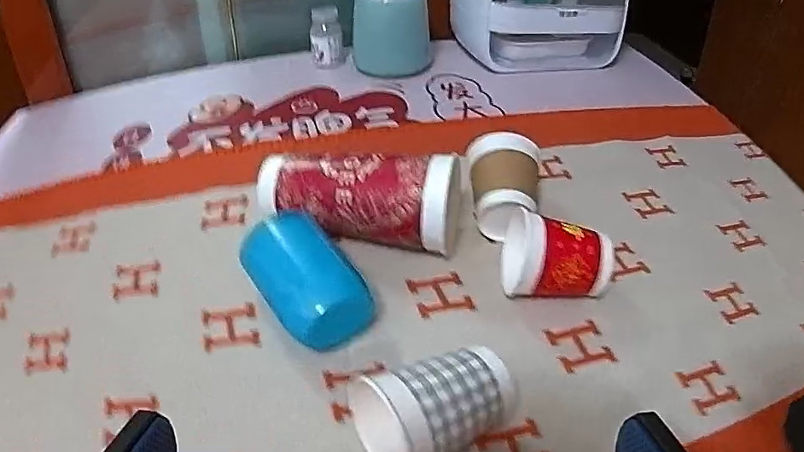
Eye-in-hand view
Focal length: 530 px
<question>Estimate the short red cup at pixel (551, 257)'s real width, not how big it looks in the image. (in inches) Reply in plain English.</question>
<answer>In reality, the short red cup at pixel (551, 257) is 2.4 inches wide.</answer>
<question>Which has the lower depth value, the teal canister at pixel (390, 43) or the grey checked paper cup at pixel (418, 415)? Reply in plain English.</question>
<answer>The nearer to the camera, of the teal canister at pixel (390, 43) and the grey checked paper cup at pixel (418, 415), is the grey checked paper cup.</answer>
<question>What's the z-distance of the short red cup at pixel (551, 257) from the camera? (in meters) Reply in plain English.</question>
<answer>The z-distance from the camera to the short red cup at pixel (551, 257) is 0.386 meters.</answer>
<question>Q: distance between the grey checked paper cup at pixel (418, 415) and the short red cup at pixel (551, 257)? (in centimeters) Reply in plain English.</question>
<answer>The grey checked paper cup at pixel (418, 415) and the short red cup at pixel (551, 257) sit about 17.3 centimeters from each other.</answer>
